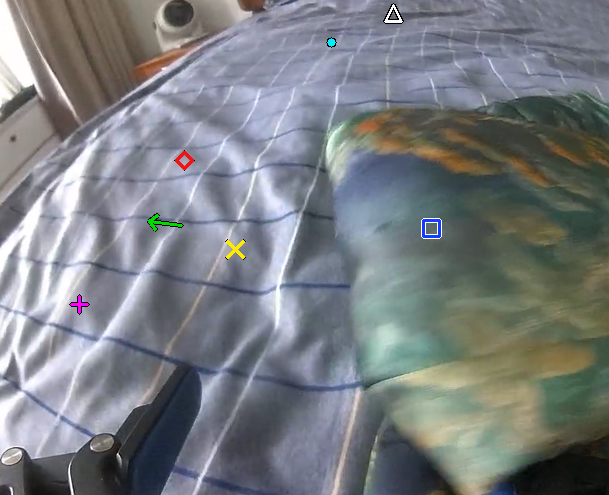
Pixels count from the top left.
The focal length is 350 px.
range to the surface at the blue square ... 100 mm
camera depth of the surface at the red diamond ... 306 mm
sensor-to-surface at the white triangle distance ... 743 mm
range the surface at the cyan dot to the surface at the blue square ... 582 mm
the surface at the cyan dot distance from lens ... 553 mm
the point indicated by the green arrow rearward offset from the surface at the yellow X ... 36 mm
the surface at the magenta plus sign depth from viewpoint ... 200 mm
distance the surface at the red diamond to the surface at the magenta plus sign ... 163 mm
